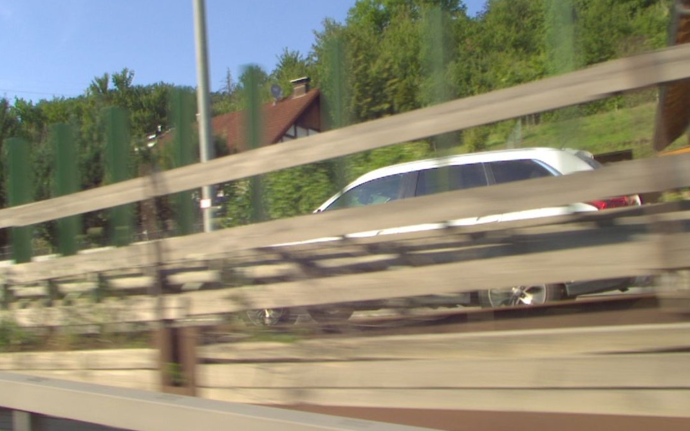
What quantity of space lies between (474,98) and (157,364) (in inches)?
94.8

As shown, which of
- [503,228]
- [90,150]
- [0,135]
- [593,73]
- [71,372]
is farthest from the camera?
[0,135]

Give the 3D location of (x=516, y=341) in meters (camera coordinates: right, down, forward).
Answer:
(0.78, 0.56, 2.93)

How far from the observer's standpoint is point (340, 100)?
396cm

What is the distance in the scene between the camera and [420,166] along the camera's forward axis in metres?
6.41

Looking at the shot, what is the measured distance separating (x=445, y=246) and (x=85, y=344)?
2.67 m

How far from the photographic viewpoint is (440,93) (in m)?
3.60

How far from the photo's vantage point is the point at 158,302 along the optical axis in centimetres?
410

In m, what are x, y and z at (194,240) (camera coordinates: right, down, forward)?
(-0.98, 0.16, 4.04)

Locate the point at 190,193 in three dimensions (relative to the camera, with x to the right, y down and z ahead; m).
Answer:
(-1.10, -0.15, 4.46)

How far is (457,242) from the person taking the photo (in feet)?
12.1

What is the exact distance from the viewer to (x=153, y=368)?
3.86 meters

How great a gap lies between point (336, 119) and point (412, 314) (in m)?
1.22

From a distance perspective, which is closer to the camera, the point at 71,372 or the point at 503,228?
the point at 503,228

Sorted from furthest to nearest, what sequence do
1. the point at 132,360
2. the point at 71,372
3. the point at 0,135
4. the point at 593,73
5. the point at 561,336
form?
the point at 0,135 > the point at 71,372 > the point at 132,360 > the point at 593,73 > the point at 561,336

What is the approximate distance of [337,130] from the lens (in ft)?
12.8

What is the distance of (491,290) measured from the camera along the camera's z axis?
10.4 feet

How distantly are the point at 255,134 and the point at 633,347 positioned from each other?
2580 millimetres

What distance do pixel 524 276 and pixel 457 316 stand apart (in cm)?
43

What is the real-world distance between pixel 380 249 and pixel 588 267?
1.23 m

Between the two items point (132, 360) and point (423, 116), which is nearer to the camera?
point (423, 116)

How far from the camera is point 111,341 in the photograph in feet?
13.9

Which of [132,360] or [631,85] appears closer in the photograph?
[631,85]
